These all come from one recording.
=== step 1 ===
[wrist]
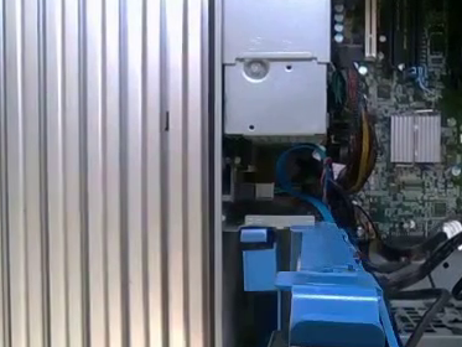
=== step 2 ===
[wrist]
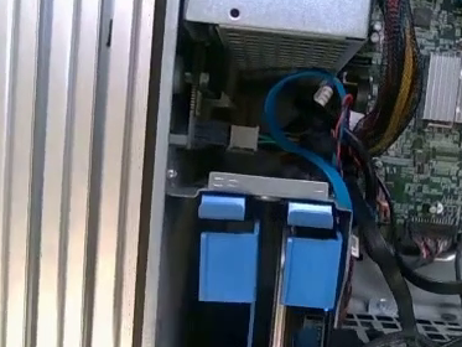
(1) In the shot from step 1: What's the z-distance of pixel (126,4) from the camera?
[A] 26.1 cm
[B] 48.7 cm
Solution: B
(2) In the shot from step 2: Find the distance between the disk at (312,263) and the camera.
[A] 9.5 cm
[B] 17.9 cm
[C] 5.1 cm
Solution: B
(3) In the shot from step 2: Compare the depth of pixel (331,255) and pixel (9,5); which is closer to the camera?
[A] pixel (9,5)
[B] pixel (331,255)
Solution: B
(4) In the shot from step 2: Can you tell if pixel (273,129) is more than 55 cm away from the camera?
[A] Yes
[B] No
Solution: B
